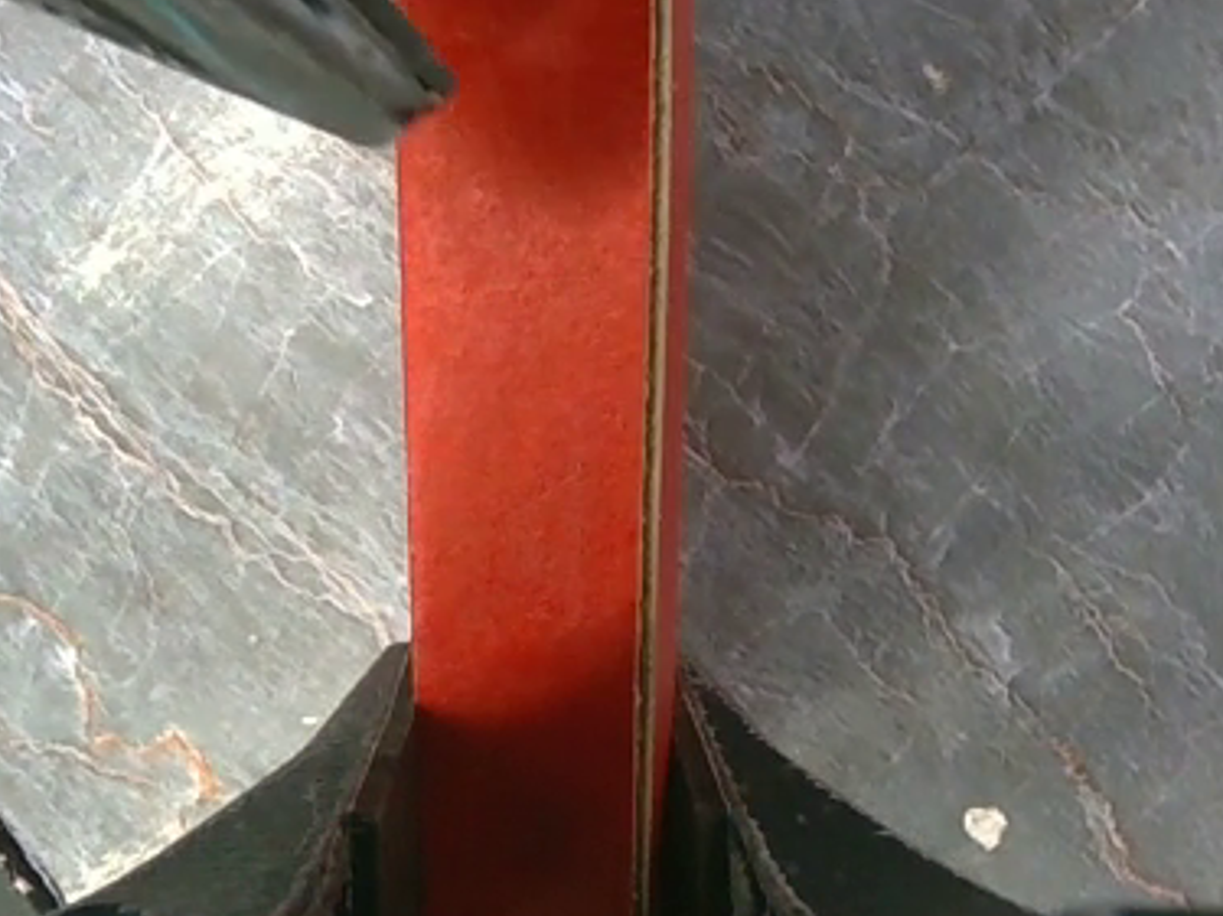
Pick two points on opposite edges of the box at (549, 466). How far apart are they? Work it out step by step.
Physical span: about 2.4 cm
Endpoints: (409, 466), (679, 466)
Apparent span = 679 - 409 = 270 px
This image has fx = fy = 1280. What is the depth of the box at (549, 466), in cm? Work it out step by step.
Distance from the camera = focal length * physical span / apparent span = 1280 * 2.4 / 270 = 11.4 cm
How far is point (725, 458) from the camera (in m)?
0.191
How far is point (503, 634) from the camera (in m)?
0.117
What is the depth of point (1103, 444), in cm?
18.2
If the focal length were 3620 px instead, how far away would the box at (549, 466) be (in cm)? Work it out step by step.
Distance from the camera = focal length * physical span / apparent span = 3620 * 2.4 / 270 = 32.2 cm
